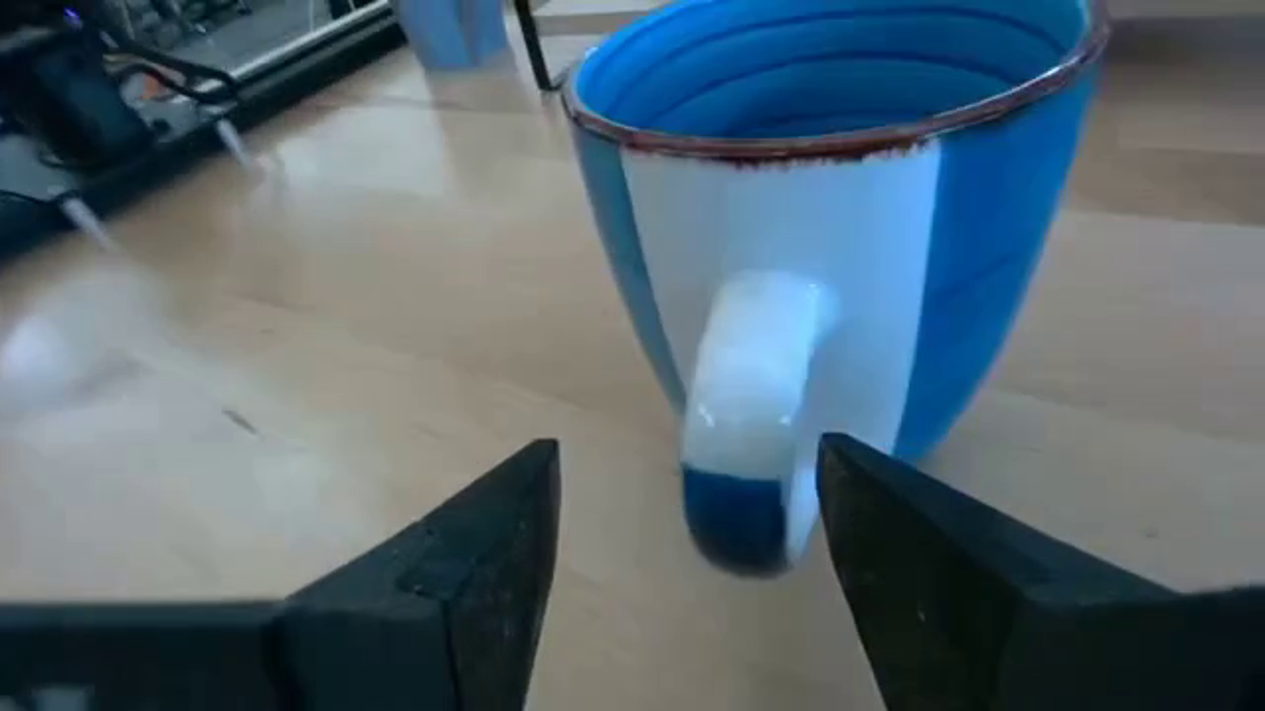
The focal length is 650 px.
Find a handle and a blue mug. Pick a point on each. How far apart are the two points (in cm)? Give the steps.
Handle: at (775, 313), depth ≈ 9.6 cm
Blue mug: at (929, 89), depth ≈ 14.2 cm
Gap across the image ≈ 6.9 cm
Depth gap = 14.2 − 9.6 = 4.6 cm
Distance = √(gap across the image² + depth gap²) = √(6.9² + 4.6²) = 8.3 cm
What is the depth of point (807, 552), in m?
0.154
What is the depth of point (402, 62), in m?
0.530
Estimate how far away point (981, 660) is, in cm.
6.8
